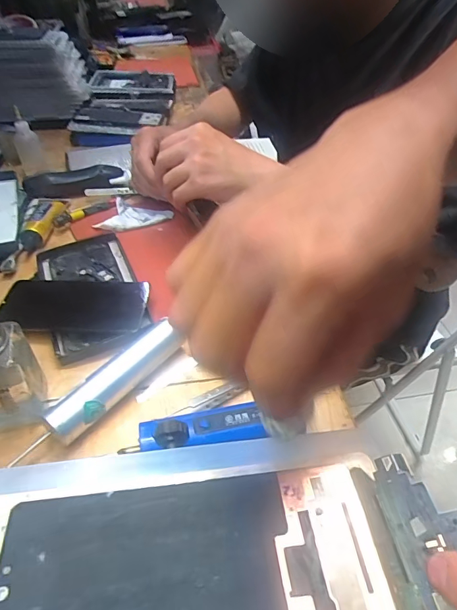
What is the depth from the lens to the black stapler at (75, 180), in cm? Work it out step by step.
Edges: (23, 190), (128, 175)
True span across the view ≈ 15.8 cm
Apparent span = √((128 - 23)² + (190 - 175)²) = 106 px
Focal length ≈ 420 px
Distance from the camera = focal length · true span / apparent span = 420 · 15.8 / 106 = 62.6 cm
